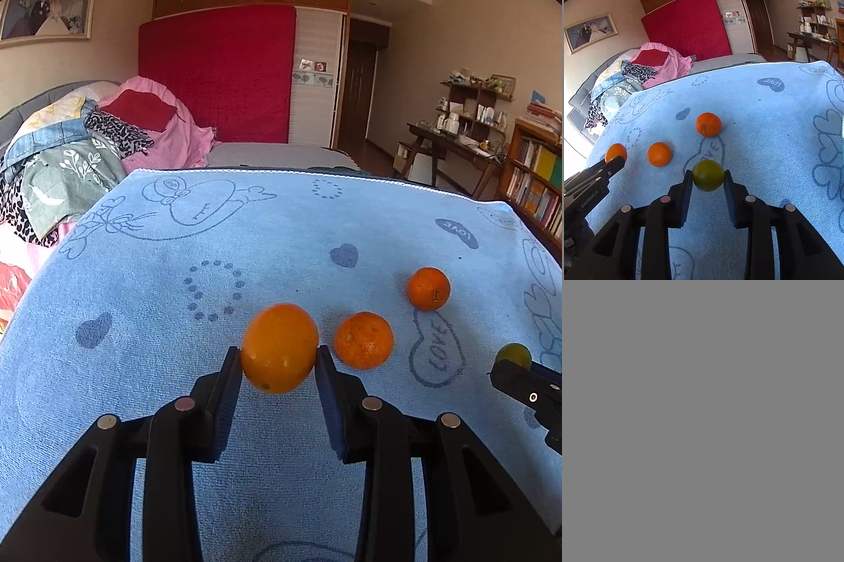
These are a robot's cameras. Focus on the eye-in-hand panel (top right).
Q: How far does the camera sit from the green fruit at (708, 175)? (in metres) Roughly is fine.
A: 0.11 m
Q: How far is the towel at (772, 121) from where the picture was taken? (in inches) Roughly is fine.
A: 8 in
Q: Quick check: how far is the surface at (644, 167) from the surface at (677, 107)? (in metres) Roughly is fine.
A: 0.16 m
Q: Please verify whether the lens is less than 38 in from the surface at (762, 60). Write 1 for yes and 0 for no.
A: 0
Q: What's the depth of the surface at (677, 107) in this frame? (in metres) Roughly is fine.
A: 0.30 m
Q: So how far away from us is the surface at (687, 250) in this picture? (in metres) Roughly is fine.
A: 0.11 m
